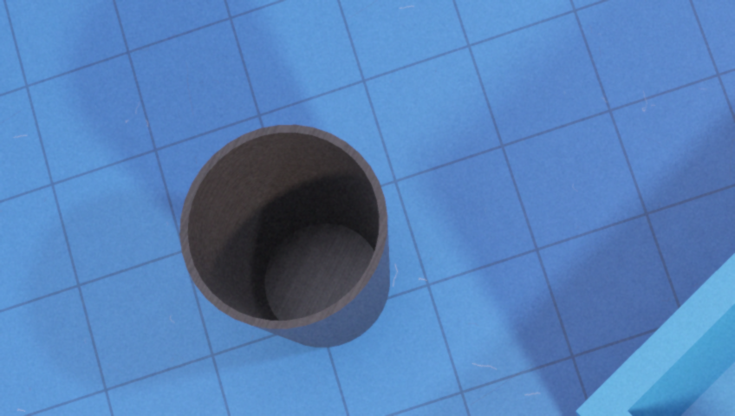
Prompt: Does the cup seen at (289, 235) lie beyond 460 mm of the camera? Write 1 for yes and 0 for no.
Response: 1

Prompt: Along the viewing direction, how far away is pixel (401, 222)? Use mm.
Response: It's about 820 mm away.

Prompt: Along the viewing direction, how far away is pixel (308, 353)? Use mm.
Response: That's 811 mm.

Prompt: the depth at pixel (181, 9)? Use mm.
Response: It's 859 mm away.

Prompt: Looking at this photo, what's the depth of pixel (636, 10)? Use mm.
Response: Looks like 829 mm.

